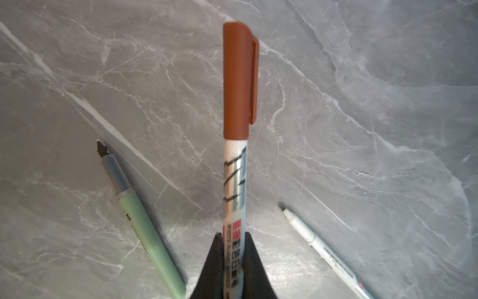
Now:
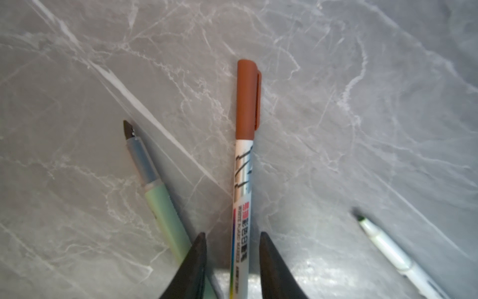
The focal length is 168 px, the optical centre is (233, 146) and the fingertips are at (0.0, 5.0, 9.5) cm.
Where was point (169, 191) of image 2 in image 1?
[140, 198]
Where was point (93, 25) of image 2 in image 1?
[67, 59]
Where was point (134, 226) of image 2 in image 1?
[105, 231]
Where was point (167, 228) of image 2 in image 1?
[139, 229]
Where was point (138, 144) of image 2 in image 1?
[111, 160]
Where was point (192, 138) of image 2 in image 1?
[157, 155]
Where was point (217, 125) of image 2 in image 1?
[179, 144]
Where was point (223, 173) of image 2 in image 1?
[183, 181]
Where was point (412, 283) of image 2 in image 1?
[316, 251]
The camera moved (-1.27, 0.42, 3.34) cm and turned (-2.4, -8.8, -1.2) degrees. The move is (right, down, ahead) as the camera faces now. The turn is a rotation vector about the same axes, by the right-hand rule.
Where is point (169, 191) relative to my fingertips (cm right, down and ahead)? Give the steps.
Same point in image 1: (140, 198)
Lens distortion: small
With the camera's turn undone = (140, 198) rotated by (2.4, 8.8, 1.2) degrees = (171, 186)
Shift in y = 186 - 191 = -5 px, too small to triangulate
Depth by eye ≈ 10.5 cm
Right of the camera ≈ -4.0 cm
Down from the camera ≈ 2.6 cm
From the fingertips = (right, down, depth) - fingertips = (-4.0, 2.6, 10.5) - (0.0, 5.0, 9.5) = (-4.0, -2.4, 1.0) cm
Between the fingers? no
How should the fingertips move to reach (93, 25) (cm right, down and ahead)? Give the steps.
Same point in image 1: (67, 59)
Lens distortion: small
With the camera's turn undone = (67, 59) rotated by (2.4, 8.8, 1.2) degrees = (110, 58)
Shift in y = 58 - 25 = 33 px
Pixels from centre = 58 - 146 = -88 px
Depth = (focal length * move down - pixels from centre * move ahead) / shift = (168 * 0.42 - (-88) * 3.34) / 33 = (70.56 - (-293.92)) / 33 = 364.48 / 33 = 11.0 cm
Right of the camera ≈ -9.2 cm
Down from the camera ≈ -7.5 cm
From the fingertips = (right, down, depth) - fingertips = (-9.2, -7.5, 11.0) - (0.0, 5.0, 9.5) = (-9.2, -12.5, 1.5) cm
Between the fingers? no
